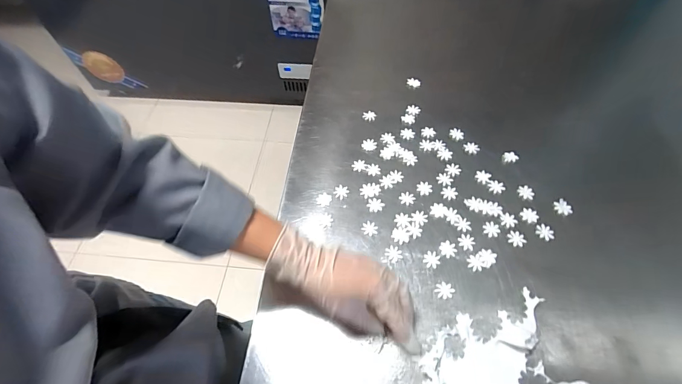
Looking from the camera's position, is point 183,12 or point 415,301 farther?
point 183,12

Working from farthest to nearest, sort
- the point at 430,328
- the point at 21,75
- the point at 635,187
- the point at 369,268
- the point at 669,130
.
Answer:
the point at 635,187, the point at 669,130, the point at 430,328, the point at 369,268, the point at 21,75

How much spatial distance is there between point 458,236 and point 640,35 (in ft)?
2.74

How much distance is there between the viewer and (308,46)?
135.8 cm

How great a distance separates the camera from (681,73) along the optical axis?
84.2 centimetres

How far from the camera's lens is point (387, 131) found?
56.0 centimetres

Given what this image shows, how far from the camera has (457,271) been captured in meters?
0.44

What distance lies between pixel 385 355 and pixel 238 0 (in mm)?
1258

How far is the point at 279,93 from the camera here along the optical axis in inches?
62.40

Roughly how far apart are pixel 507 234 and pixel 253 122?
4.492ft

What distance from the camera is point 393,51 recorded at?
0.88 m

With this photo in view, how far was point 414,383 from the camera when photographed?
373 mm

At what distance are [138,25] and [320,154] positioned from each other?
127.2 centimetres

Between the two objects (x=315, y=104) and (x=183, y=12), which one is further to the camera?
(x=183, y=12)

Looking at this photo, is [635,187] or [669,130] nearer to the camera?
[669,130]

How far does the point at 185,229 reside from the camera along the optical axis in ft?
1.01

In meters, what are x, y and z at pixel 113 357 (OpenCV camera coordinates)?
(-0.182, 0.133, 0.284)

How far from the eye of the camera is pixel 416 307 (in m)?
0.41

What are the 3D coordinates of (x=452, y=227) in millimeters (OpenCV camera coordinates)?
(148, 47, 468)

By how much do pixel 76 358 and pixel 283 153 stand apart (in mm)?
1424

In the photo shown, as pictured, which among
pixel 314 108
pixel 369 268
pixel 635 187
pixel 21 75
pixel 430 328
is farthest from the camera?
pixel 635 187

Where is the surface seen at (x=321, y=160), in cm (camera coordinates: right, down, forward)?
(-3.0, -4.8, 54.2)

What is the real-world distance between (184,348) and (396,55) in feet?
2.67
